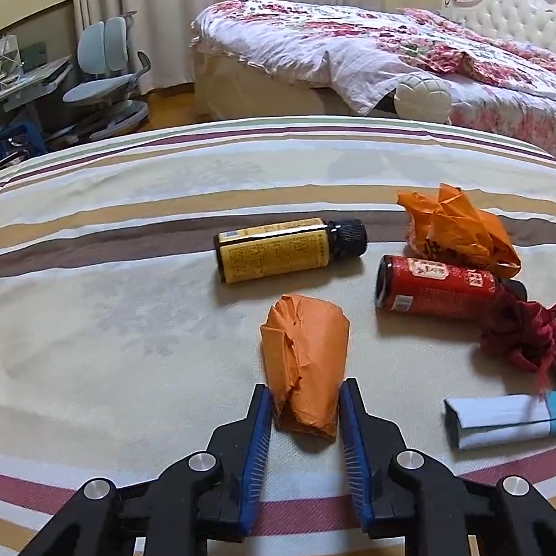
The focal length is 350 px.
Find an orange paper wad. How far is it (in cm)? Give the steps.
Position in the image: (304, 332)
Edges: (293, 430), (308, 297)
Size in pixels = √((308 - 293)² + (430 - 297)²) = 134 px
Actual size ≈ 5.0 cm
Depth = focal length × actual size / size in pixels = 350 × 5.0 / 134 = 13.1 cm
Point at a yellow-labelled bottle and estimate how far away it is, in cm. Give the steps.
Position in the image: (301, 244)
Edges: (217, 259), (365, 234)
Size in pixels = √((365 - 217)² + (259 - 234)²) = 150 px
Actual size ≈ 7.0 cm
Depth = focal length × actual size / size in pixels = 350 × 7.0 / 150 = 16.3 cm
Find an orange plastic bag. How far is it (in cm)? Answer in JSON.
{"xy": [447, 228], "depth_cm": 14.3}
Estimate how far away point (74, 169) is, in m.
0.25
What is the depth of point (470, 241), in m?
0.14
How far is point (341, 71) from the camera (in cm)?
51.5
